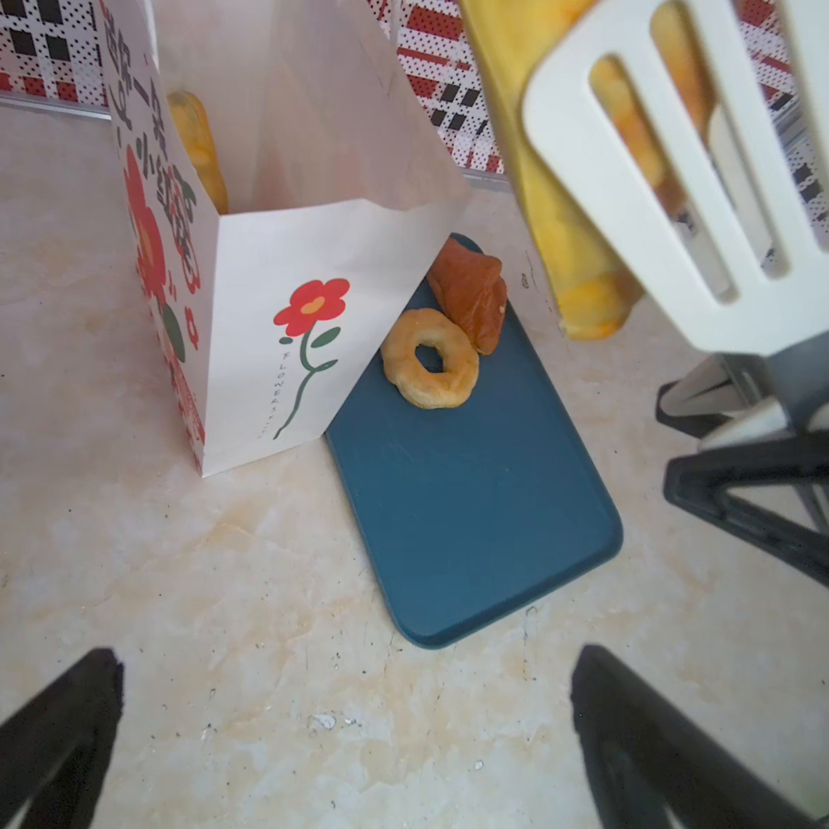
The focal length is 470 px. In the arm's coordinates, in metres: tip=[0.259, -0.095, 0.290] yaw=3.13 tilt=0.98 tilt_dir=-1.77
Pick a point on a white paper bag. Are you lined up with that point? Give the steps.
White paper bag: pixel (279, 286)
Spot straight below the gripper: (238, 678)
Gap right in the image ≈ -0.014 m (measured parallel to the ground, though from here the point appears right of the landing spot)
Gap up in the image ≈ 0.137 m
Image right, in the arm's axes = (cos(yaw), sin(yaw)) = (cos(3.13), sin(3.13)) = (-1.000, 0.012)
Image up, in the arm's axes = (-sin(yaw), cos(yaw)) = (-0.012, -1.000)
Move = gap right × image right + gap up × image up = -0.014 × (-1.000, 0.012) + 0.137 × (-0.012, -1.000) = (0.012, -0.137) m
New position = tip + move = (0.259, -0.095) + (0.012, -0.137) = (0.271, -0.232) m
Length of the move = √(0.012² + (-0.137)²) = 0.138 m
Lined up (within 0.02 m)? 0.138 ≥ 0.02, so no
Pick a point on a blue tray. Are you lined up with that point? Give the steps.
Blue tray: pixel (486, 516)
Spot straight below the gripper: (238, 678)
Gap right in the image ≈ 0.216 m
Gap up in the image ≈ 0.124 m
Image right, in the arm's axes = (cos(yaw), sin(yaw)) = (cos(3.13), sin(3.13)) = (-1.000, 0.012)
Image up, in the arm's axes = (-sin(yaw), cos(yaw)) = (-0.012, -1.000)
Move = gap right × image right + gap up × image up = 0.216 × (-1.000, 0.012) + 0.124 × (-0.012, -1.000) = (-0.217, -0.121) m
New position = tip + move = (0.259, -0.095) + (-0.217, -0.121) = (0.042, -0.216) m
Length of the move = √((-0.217)² + (-0.121)²) = 0.248 m
Lined up (within 0.02 m)? 0.248 ≥ 0.02, so no
